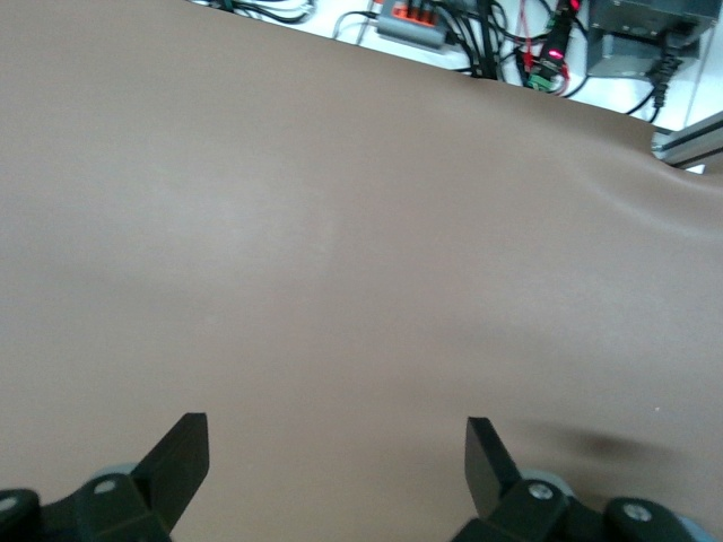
Can you tell me whether point (573, 510) or point (261, 23) is closer to the camera? -> Point (573, 510)
What is the direct line distance between point (573, 510) and point (526, 404), in millimeters? Roughly is fine. Say it as you would aloud. -> Five hundred thirty-three millimetres
Distance between point (279, 464) and point (106, 77) please
Answer in millimeters. Roughly is fine. Say it as you would aloud. -> Five hundred ninety-six millimetres
